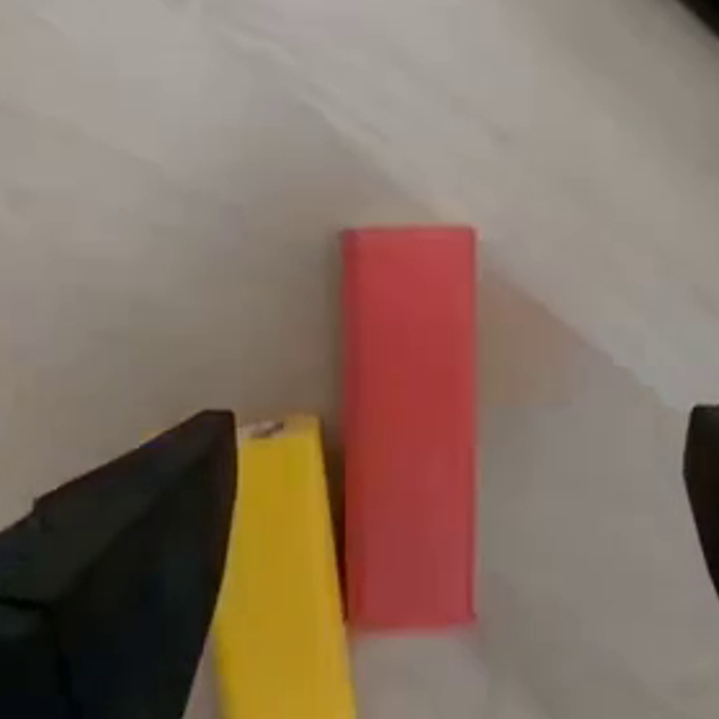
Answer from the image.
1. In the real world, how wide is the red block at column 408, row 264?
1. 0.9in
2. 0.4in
1
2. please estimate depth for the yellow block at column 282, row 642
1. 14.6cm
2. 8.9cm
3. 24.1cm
1
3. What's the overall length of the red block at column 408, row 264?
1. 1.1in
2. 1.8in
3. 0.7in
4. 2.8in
4
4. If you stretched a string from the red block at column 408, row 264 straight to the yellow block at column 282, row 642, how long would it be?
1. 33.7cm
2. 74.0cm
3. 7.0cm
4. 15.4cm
3
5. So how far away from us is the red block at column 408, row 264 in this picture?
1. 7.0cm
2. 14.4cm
2
